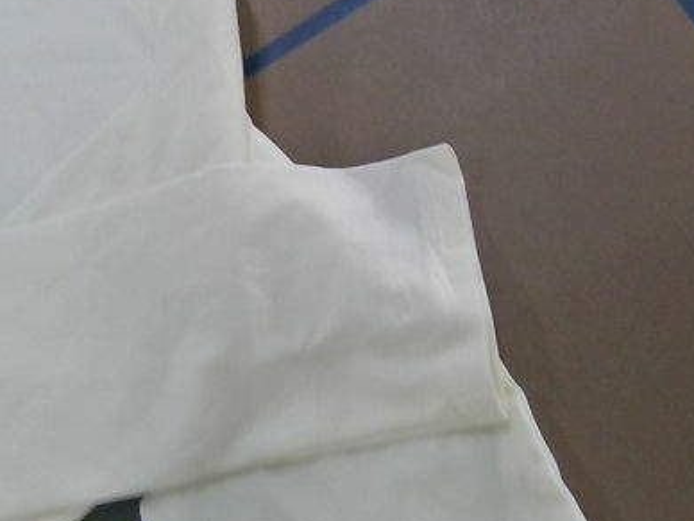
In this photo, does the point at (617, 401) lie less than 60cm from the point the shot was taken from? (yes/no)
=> yes
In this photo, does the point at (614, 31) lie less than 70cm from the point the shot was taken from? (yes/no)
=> yes
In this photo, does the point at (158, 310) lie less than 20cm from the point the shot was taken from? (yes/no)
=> no
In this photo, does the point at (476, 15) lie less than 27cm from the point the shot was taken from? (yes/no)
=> no
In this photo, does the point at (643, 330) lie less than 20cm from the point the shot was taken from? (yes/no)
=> no
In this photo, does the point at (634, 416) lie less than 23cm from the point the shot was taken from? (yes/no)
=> no
